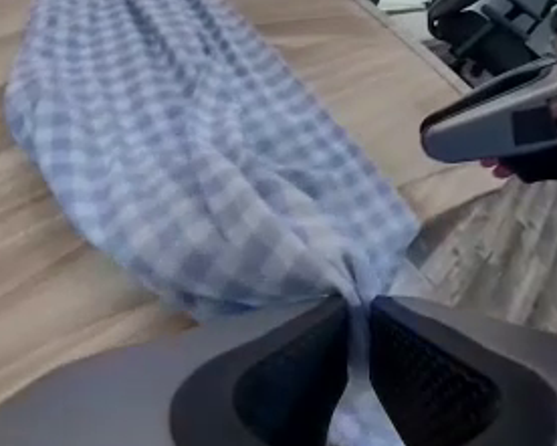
1. Tell me the distance from the viewpoint to the surface at (x=122, y=251). (in cm)
19.1 centimetres
2. distance camera the surface at (x=269, y=21)
(in cm)
31.5 centimetres
3. The surface at (x=118, y=214) — depth? (in cm)
19.6 centimetres
4. Between the surface at (x=253, y=336) and the surface at (x=374, y=95), which is nearer the lens?
the surface at (x=253, y=336)
5. Tell me if the surface at (x=515, y=269) is beyond 49 centimetres from the camera. Yes or no?
yes
6. distance from camera to the surface at (x=368, y=138)? (in cm)
26.7 centimetres
7. I want to know how far the surface at (x=118, y=214) is from the surface at (x=368, y=138). (in cm)
21.2 centimetres
